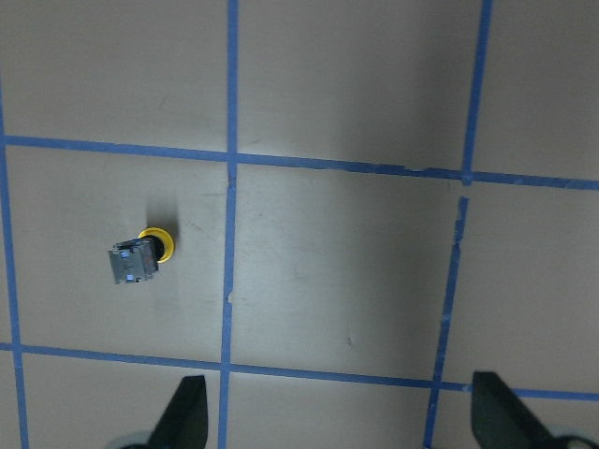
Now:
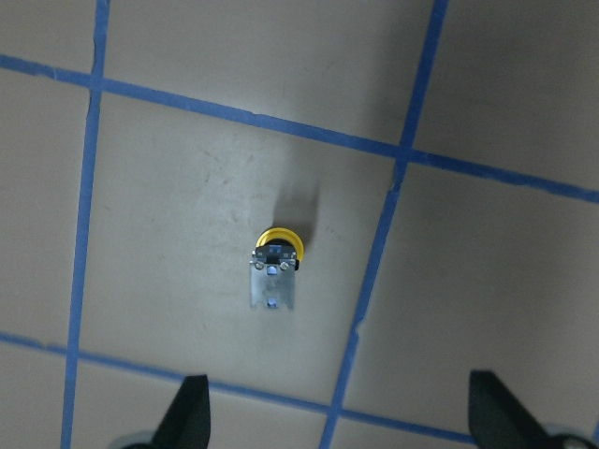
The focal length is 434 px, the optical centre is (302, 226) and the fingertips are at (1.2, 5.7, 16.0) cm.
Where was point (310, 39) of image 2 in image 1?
[145, 85]
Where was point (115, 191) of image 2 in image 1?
[27, 217]
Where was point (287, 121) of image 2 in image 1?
[140, 146]
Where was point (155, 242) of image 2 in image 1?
[63, 252]
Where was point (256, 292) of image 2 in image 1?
[117, 272]
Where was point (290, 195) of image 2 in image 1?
[155, 201]
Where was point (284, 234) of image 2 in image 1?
[156, 231]
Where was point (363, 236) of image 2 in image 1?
[216, 224]
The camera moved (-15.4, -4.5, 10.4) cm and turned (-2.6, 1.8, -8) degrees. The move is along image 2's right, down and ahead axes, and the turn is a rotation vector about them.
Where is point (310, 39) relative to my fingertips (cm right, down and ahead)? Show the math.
In image 1: (145, 85)
Lens distortion: small
Without the rotation = (145, 85) rotated by (2.6, -1.8, 8) degrees = (150, 39)
Shift in x = 150 - 310 = -160 px
Pixels from centre = 150 - 302 = -152 px
Depth = (focal length · move right - pixels from centre · move ahead) / shift = (434 · (-15.4) - (-152) · 10.4) / (-160) = (-6683.6 - (-1580.8)) / (-160) = -5102.8 / (-160) = 31.9 cm
Right of the camera = (x - centre x) · depth / focal length = (310 - 302) · 31.9 / 434 = 0.6 cm
Down from the camera = (y - centre y) · depth / focal length = (39 - 226) · 31.9 / 434 = -13.7 cm
From the fingertips = (right, down, depth) - fingertips = (0.6, -13.7, 31.9) - (1.2, 5.7, 16.0) = (-0.6, -19.4, 15.9) cm
If I closed now, would that point be between the fingertips? no
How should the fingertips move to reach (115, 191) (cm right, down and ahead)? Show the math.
In image 1: (27, 217)
Lens distortion: small
Without the rotation = (27, 217) rotated by (2.6, -1.8, 8) degrees = (12, 157)
Shift in x = 12 - 115 = -103 px
Pixels from centre = 12 - 302 = -290 px
Depth = (focal length · move right - pixels from centre · move ahead) / shift = (434 · (-15.4) - (-290) · 10.4) / (-103) = (-6683.6 - (-3016)) / (-103) = -3667.6 / (-103) = 35.6 cm
Right of the camera = (x - centre x) · depth / focal length = (115 - 302) · 35.6 / 434 = -15.3 cm
Down from the camera = (y - centre y) · depth / focal length = (191 - 226) · 35.6 / 434 = -2.9 cm
From the fingertips = (right, down, depth) - fingertips = (-15.3, -2.9, 35.6) - (1.2, 5.7, 16.0) = (-16.5, -8.6, 19.6) cm
If I closed now, would that point be between the fingertips? no
